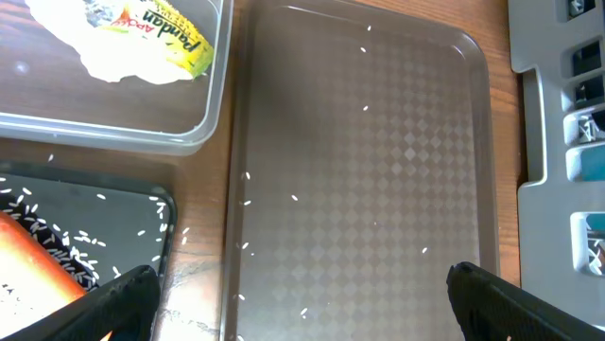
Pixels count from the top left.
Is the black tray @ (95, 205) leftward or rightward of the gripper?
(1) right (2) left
2
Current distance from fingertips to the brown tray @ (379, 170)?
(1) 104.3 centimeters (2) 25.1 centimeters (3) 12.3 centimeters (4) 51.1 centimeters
2
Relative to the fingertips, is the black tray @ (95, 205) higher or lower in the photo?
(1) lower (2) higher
2
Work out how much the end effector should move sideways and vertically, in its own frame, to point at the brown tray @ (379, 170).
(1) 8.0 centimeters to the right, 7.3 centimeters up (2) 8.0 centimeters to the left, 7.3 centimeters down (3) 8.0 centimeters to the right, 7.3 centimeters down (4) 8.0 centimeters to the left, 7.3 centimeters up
3
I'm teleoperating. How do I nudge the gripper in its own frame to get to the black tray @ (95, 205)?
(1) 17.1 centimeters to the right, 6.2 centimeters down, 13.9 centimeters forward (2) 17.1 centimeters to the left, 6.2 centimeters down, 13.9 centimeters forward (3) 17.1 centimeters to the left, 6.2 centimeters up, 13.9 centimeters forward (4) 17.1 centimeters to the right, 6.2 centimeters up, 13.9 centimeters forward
2
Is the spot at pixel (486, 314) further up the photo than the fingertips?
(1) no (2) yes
1
